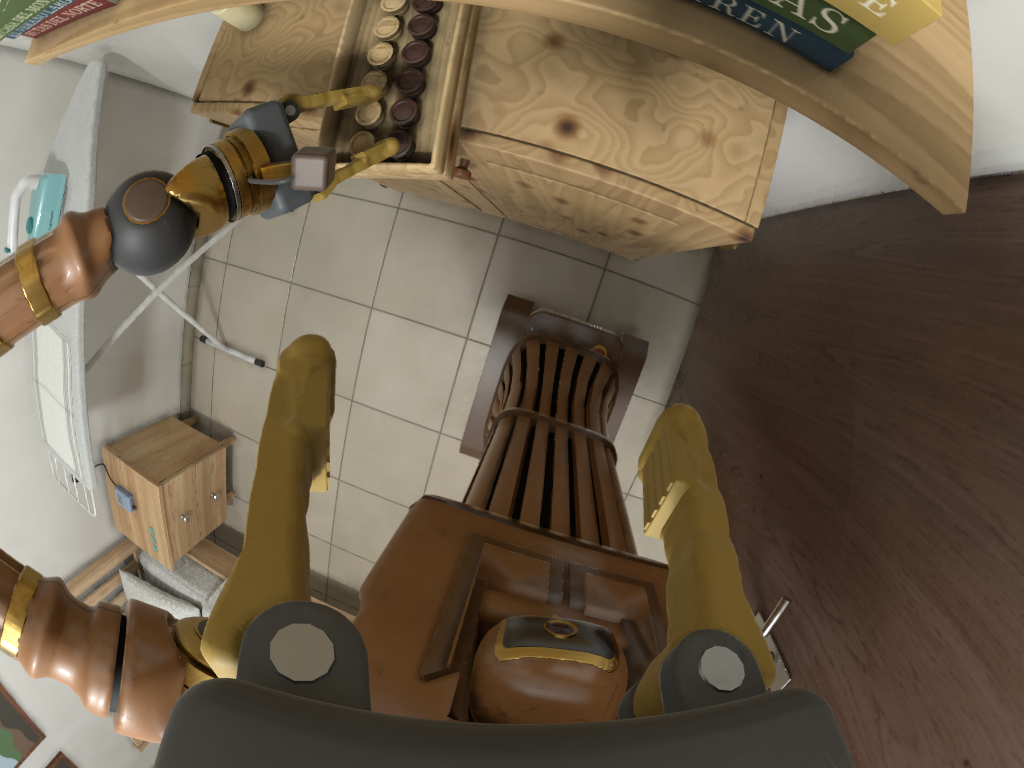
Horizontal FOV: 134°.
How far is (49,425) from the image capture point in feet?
2.468

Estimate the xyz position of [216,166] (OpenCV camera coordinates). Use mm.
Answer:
(-195, -144, 217)

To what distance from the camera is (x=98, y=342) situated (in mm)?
1053

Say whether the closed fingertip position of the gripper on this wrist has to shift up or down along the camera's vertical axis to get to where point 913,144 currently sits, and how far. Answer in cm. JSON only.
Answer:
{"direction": "up", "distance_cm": 12.3}

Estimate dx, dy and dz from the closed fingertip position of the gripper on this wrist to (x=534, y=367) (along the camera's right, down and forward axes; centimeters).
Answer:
(6.2, -5.0, 98.3)

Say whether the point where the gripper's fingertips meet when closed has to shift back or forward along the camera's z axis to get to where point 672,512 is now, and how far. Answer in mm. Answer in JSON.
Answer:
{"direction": "back", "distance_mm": 27}

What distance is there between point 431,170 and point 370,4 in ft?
0.821

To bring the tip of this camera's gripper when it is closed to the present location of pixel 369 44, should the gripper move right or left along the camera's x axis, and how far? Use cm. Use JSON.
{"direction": "left", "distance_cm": 15.5}

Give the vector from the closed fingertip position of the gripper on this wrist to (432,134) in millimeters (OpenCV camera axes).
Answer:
(-77, -261, 255)

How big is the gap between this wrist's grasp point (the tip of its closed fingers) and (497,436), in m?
0.612

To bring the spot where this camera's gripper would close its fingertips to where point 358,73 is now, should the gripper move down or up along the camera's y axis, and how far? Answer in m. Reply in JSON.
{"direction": "up", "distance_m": 0.351}

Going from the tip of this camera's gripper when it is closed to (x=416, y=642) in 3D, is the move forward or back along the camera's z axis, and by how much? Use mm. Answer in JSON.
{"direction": "forward", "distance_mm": 122}

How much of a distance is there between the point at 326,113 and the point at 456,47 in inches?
5.89

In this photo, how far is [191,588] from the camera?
1352 millimetres

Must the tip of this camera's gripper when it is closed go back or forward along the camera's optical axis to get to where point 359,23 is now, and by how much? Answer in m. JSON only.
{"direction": "forward", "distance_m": 0.220}

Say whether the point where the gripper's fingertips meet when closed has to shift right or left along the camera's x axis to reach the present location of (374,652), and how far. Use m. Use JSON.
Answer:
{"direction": "left", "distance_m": 0.085}

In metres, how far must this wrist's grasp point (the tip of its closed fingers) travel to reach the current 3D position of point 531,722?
0.234

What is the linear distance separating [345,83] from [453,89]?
0.131m

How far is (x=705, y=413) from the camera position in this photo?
3.503 feet

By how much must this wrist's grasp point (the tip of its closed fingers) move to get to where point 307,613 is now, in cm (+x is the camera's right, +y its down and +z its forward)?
(-2.5, 2.5, -8.5)
